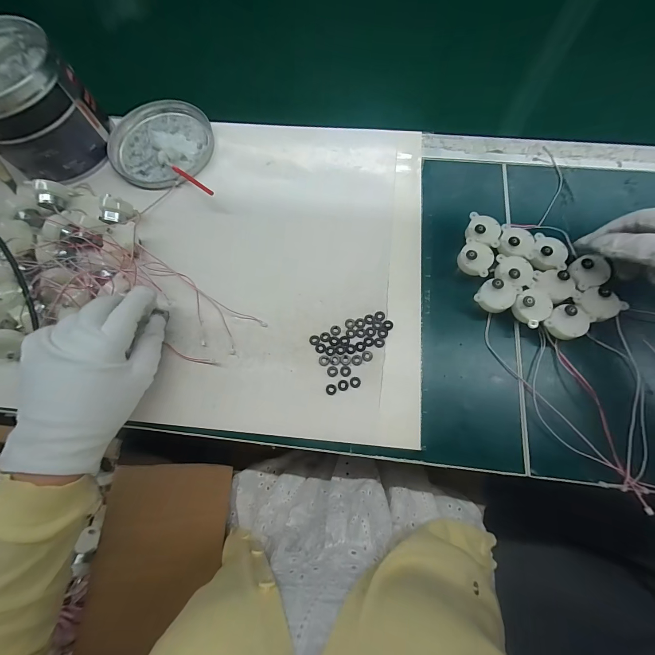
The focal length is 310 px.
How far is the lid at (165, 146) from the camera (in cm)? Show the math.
Endpoints: (107, 144), (214, 144)
True span ≈ 13.9 cm
Apparent span = 214 - 107 = 107 px
Distance = focal length · true span / apparent span = 310 · 13.9 / 107 = 40.3 cm
